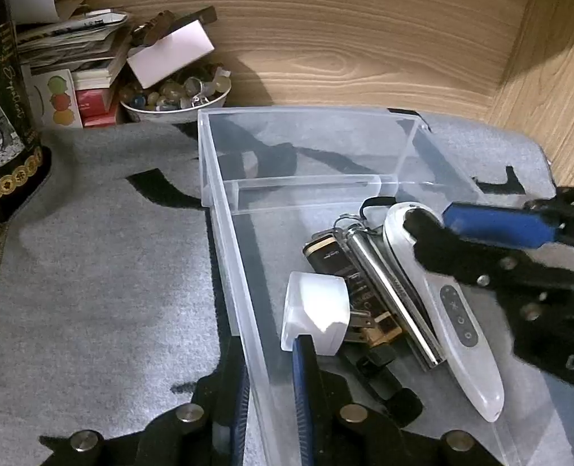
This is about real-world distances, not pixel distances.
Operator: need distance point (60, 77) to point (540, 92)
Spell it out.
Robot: Fifty-five centimetres
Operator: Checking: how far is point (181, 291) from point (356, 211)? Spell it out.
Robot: Fourteen centimetres
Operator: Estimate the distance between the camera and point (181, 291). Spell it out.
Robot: Nineteen centimetres
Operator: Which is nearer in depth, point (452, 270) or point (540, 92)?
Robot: Point (452, 270)
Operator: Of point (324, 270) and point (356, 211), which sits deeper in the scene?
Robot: Point (356, 211)
